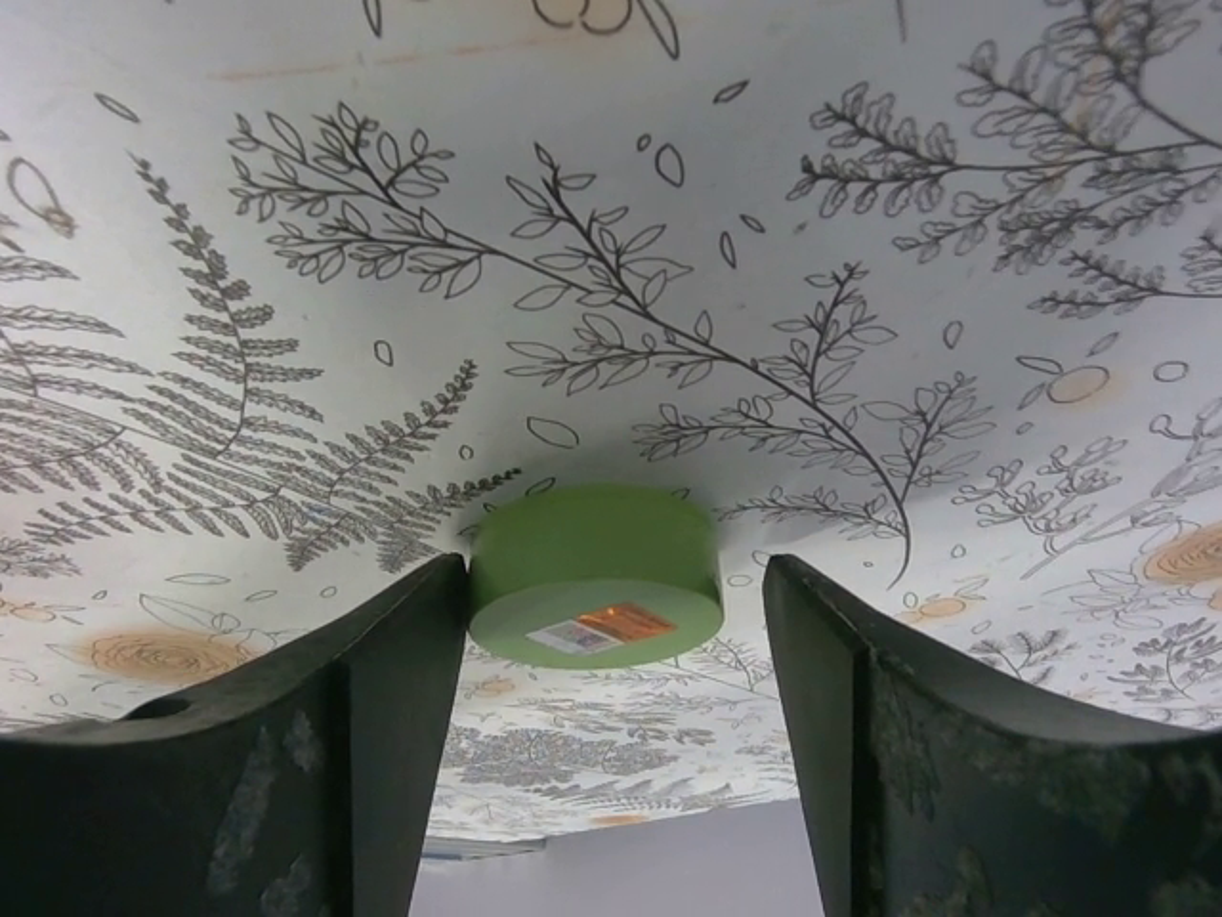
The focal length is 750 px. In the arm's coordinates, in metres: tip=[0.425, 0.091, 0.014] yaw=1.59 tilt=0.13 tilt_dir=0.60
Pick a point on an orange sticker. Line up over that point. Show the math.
Orange sticker: at (625, 621)
Going straight down, the gripper lands at: (609, 563)
Offset right in the picture ~ 0.002 m
Offset up in the picture ~ -0.002 m
Picture right, in the arm's axes = (cos(yaw), sin(yaw)) = (cos(1.59), sin(1.59)) = (-0.019, 1.000)
Picture up, in the arm's axes = (-sin(yaw), cos(yaw)) = (-1.000, -0.019)
Move = offset right * picture right + offset up * picture up = 0.002 * (-0.019, 1.000) + (-0.002) * (-1.000, -0.019) = (0.002, 0.002) m
New position = tip + move = (0.425, 0.091) + (0.002, 0.002) = (0.427, 0.093) m
Distance to move = sqrt(0.002**2 + 0.002**2) = 0.003 m
Lined up already (within 0.02 m)? 0.003 < 0.02, so yes
